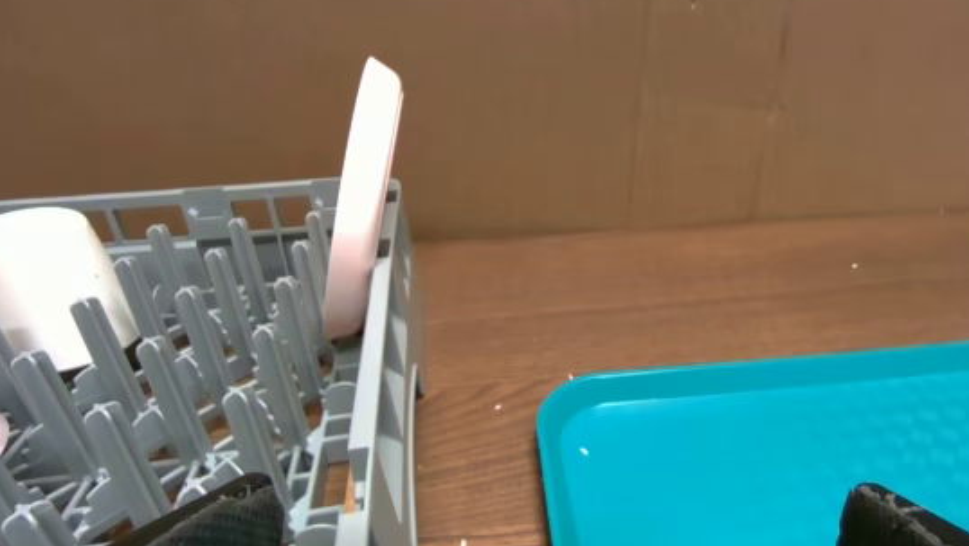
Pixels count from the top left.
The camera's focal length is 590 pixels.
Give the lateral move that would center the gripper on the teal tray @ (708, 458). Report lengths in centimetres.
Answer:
Right by 8.4 centimetres.
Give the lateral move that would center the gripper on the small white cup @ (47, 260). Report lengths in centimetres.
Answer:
Left by 29.9 centimetres.
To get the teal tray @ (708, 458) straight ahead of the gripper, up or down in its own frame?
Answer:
Down.
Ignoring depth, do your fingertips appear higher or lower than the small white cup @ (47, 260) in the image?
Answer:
Lower.
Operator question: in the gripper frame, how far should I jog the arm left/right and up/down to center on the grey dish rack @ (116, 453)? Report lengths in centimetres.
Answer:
Left by 18.4 centimetres and down by 9.0 centimetres.
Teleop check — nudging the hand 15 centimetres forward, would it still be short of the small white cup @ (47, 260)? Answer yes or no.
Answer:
Yes.
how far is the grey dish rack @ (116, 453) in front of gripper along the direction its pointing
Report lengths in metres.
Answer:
0.115 metres.
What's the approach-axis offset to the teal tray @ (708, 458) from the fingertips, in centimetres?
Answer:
19.2 centimetres.
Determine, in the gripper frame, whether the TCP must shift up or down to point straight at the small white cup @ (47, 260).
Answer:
Down.
